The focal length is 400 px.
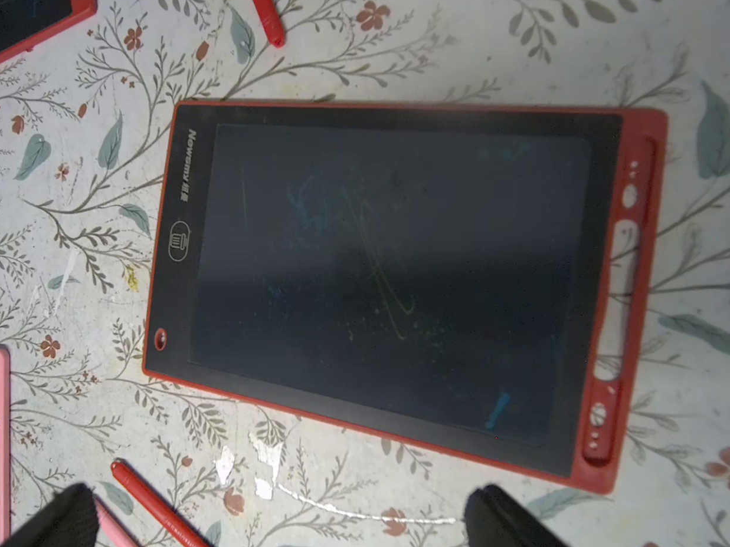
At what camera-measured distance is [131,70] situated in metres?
0.212

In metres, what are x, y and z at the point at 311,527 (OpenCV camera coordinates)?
(-0.027, 0.117, 0.192)

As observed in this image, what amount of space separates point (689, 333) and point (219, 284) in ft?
0.657

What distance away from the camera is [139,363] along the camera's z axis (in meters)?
0.204

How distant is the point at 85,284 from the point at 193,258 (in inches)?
3.00

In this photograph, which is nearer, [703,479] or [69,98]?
[703,479]

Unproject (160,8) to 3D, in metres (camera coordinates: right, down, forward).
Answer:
(-0.118, -0.142, 0.212)

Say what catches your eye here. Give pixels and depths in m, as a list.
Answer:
- red stylus [188,540]: 0.194 m

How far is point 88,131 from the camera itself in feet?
0.702

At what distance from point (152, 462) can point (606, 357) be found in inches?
8.83

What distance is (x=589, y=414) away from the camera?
18.2 centimetres

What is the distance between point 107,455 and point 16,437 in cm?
7.0

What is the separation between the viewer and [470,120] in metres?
0.189

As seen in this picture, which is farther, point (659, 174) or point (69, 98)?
point (69, 98)

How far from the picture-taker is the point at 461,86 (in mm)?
194

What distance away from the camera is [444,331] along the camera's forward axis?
0.187m

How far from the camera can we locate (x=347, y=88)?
0.654 ft
